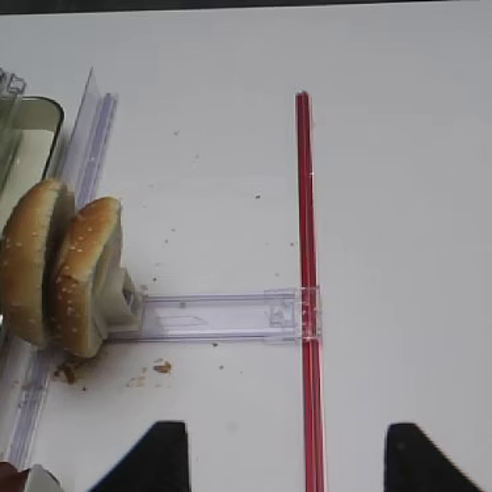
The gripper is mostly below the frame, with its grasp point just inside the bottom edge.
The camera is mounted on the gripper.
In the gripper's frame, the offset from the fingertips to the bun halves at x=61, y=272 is 11.0 centimeters to the left, 3.1 centimeters down and 19.8 centimeters forward.
